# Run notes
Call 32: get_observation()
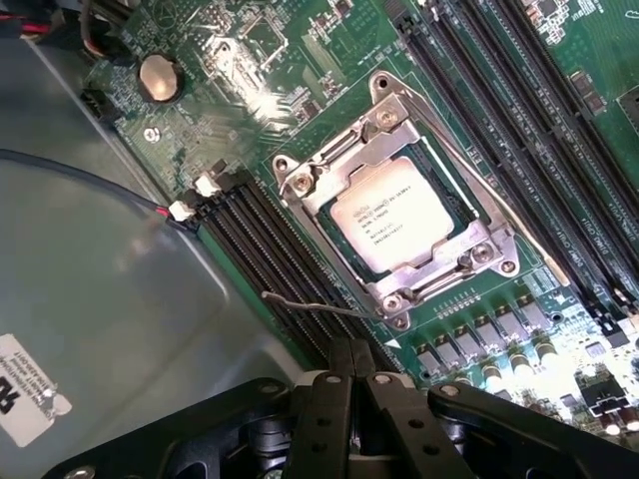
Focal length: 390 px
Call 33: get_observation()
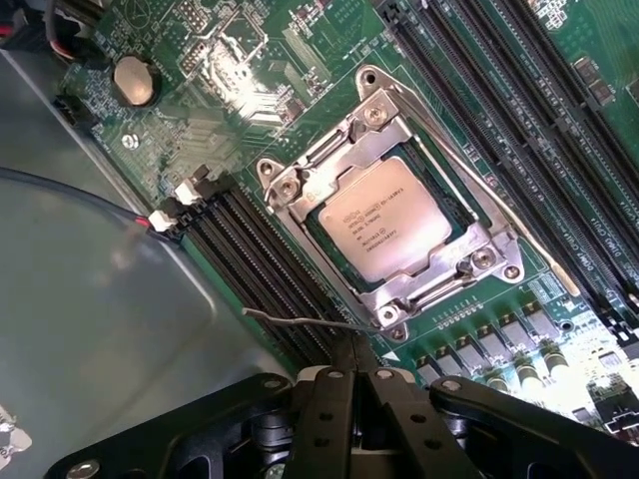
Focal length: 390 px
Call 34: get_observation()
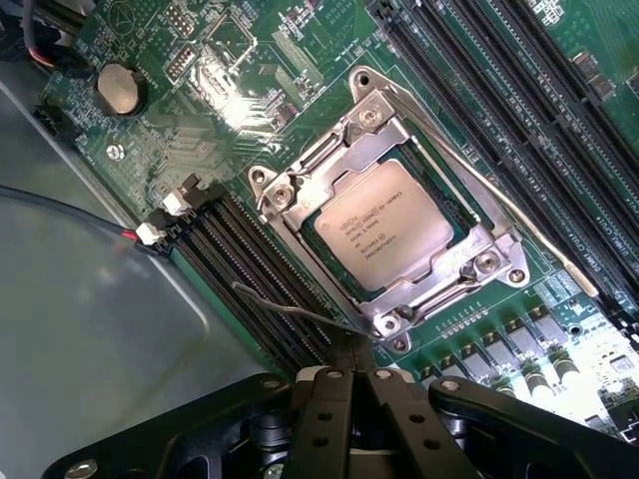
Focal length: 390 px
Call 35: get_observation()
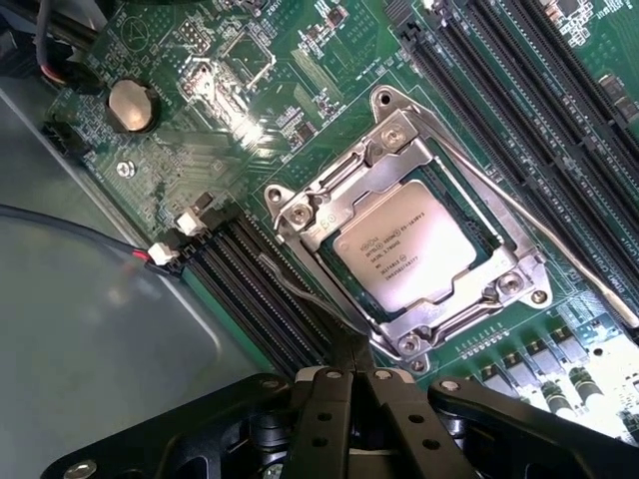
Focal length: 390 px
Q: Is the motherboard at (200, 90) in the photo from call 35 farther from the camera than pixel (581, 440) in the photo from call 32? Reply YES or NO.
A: YES
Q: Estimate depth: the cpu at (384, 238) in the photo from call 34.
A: approx. 153 mm
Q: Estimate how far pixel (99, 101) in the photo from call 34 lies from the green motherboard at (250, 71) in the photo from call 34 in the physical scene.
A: approx. 70 mm
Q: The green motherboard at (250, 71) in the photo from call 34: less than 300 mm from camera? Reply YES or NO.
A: YES
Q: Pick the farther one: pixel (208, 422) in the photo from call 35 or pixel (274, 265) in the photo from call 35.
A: pixel (274, 265) in the photo from call 35
